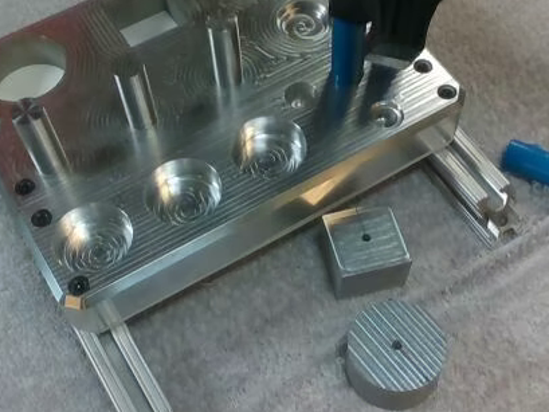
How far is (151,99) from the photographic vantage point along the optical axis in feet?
1.420

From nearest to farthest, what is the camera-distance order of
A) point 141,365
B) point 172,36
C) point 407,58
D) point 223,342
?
point 407,58 < point 141,365 < point 223,342 < point 172,36

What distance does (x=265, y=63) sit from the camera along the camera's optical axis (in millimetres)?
468

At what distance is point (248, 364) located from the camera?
433 mm

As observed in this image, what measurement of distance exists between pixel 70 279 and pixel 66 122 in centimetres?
9.8

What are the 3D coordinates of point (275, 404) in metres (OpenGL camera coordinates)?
(0.001, -0.103, -0.420)

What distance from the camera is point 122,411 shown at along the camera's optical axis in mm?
398

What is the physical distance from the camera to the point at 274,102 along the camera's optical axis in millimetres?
454

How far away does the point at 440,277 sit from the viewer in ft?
1.499

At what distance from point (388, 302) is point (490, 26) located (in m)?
0.233

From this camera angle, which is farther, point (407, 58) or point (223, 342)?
point (223, 342)

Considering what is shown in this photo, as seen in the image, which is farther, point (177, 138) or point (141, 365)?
point (177, 138)

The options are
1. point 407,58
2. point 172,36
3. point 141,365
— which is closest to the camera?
point 407,58

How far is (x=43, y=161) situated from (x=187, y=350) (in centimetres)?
12.5

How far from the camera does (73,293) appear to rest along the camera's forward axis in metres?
0.393

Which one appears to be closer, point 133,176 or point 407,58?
point 407,58

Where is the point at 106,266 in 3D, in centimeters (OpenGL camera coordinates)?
(-8.3, -3.0, -40.4)

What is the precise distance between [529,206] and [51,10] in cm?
34.5

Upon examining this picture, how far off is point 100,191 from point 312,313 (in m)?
0.132

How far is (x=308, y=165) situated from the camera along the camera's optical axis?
43.2 centimetres

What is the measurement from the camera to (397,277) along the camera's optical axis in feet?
1.456

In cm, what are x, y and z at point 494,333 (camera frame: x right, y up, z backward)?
(11.8, -6.8, -43.9)

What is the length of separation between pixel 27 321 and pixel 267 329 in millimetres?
133
